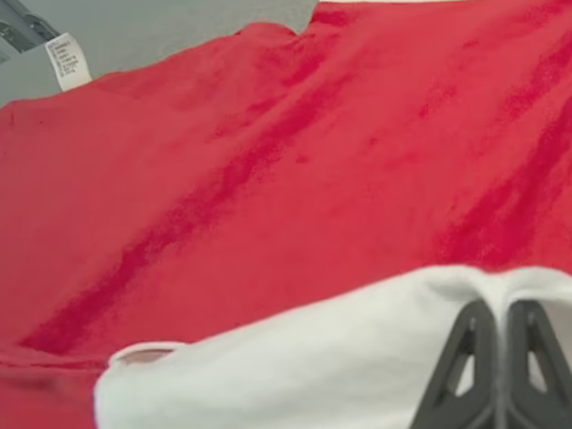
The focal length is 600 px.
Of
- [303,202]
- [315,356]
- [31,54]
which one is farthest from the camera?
[31,54]

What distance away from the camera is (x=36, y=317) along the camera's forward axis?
1.030 feet

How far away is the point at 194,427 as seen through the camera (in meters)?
0.14

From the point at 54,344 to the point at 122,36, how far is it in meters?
0.28

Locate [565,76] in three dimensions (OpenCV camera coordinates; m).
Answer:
(0.103, -0.054, 0.214)

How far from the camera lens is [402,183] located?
0.753 feet

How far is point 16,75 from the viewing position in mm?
584

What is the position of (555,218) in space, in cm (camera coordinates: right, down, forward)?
(8.8, 0.0, 18.8)

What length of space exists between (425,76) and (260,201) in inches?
3.47

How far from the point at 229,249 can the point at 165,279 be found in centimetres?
3.3

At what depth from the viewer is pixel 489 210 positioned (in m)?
0.20

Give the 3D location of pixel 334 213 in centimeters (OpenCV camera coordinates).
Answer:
(1.9, 0.0, 24.2)

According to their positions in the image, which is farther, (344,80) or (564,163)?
(344,80)

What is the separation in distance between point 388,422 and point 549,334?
44mm

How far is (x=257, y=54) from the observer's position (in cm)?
32.6

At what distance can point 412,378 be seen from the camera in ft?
0.37

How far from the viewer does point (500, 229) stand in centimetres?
19.4

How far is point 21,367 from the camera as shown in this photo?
0.887ft

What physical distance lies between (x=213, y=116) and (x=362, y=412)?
24.1cm

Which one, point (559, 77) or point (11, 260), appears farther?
point (11, 260)

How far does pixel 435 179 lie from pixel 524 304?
0.13 m

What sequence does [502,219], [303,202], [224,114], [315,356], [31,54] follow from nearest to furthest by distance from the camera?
[315,356] → [502,219] → [303,202] → [224,114] → [31,54]

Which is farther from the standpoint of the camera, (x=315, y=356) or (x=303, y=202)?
(x=303, y=202)
